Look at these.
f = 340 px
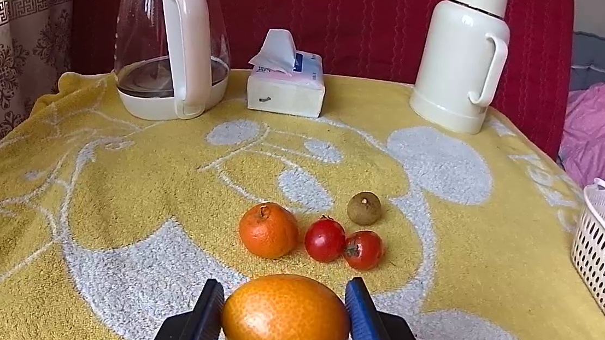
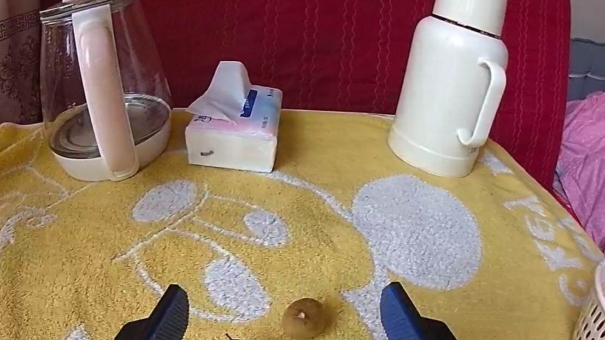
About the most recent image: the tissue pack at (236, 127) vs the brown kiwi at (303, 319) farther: The tissue pack
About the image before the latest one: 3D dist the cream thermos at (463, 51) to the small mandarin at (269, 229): 366 mm
